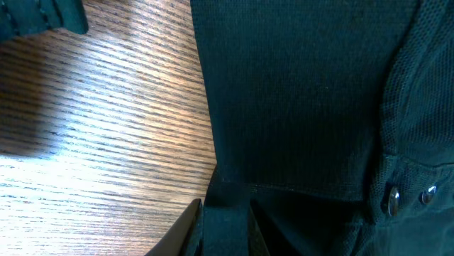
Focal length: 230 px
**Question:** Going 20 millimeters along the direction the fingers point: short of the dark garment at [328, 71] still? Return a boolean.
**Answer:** false

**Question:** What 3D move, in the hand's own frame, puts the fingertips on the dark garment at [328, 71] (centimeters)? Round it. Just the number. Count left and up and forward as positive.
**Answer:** (-4, 6, 1)

